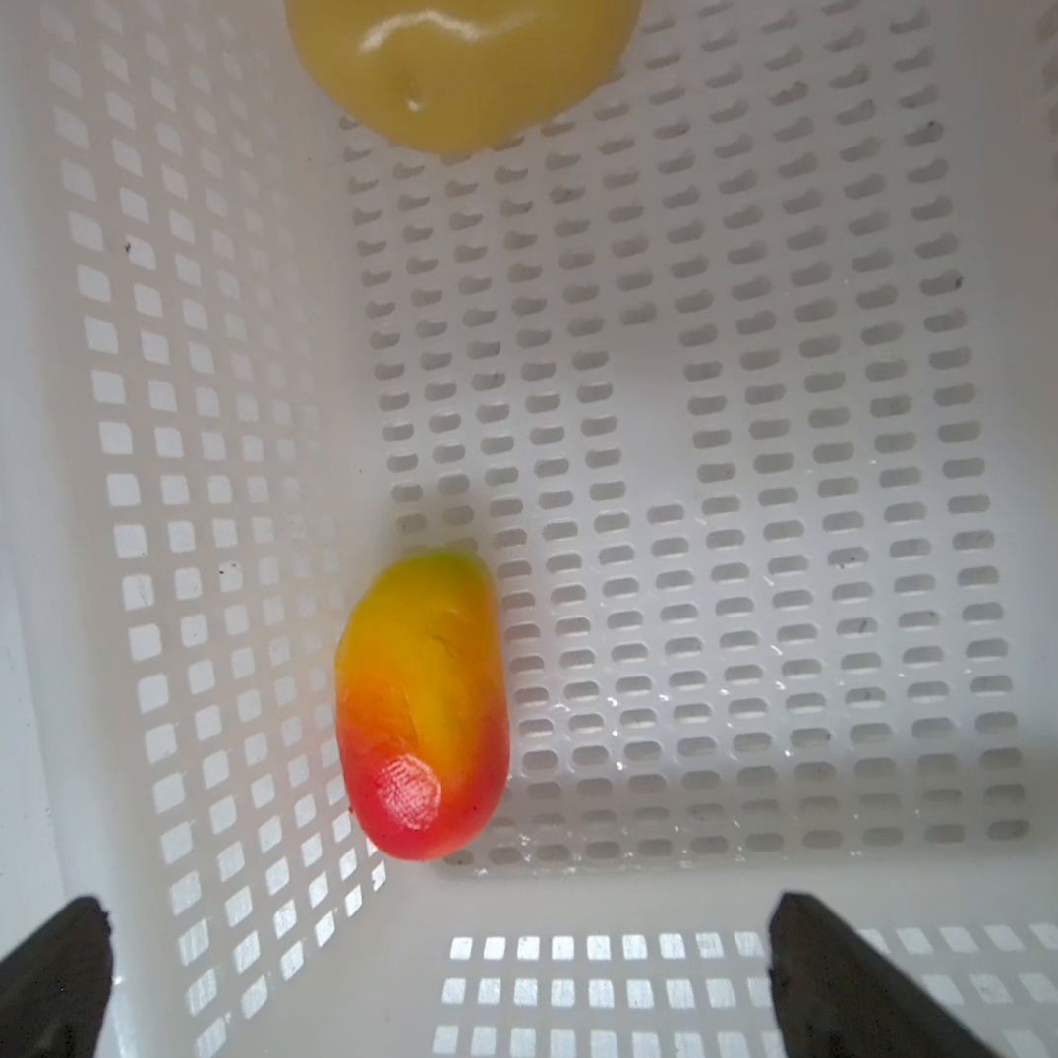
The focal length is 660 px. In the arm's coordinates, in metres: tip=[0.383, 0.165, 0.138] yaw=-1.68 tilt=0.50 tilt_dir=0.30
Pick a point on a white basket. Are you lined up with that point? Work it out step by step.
White basket: at (853, 368)
Spot straight below the gripper: (504, 751)
Offset right in the image ≈ 0.097 m
Offset up in the image ≈ 0.100 m
Image right, in the arm's axes = (cos(yaw), sin(yaw)) = (cos(-1.68), sin(-1.68)) = (-0.109, -0.994)
Image up, in the arm's axes = (-sin(yaw), cos(yaw)) = (0.994, -0.109)
Move = offset right · image right + offset up · image up = 0.097 · (-0.109, -0.994) + 0.100 · (0.994, -0.109) = (0.089, -0.107) m
New position = tip + move = (0.383, 0.165) + (0.089, -0.107) = (0.472, 0.058) m
Distance to move = √(0.089² + (-0.107)²) = 0.139 m
Lined up (within 0.02 m)? 0.139 ≥ 0.02, so no
